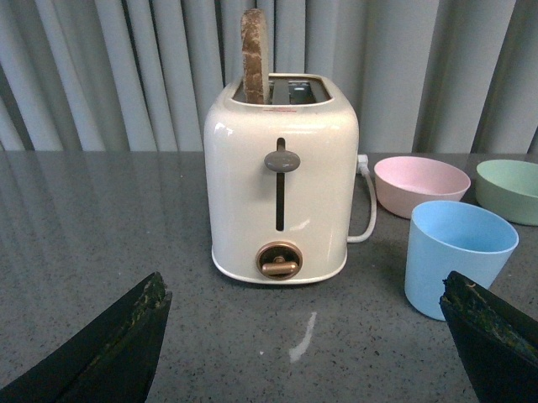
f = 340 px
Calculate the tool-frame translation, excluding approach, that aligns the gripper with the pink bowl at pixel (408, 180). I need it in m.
right: 0.196 metres / down: 0.144 metres
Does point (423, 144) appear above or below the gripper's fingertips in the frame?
above
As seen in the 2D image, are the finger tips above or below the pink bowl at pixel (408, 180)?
below
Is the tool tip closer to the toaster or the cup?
the toaster
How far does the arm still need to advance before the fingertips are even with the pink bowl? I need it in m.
0.367 metres
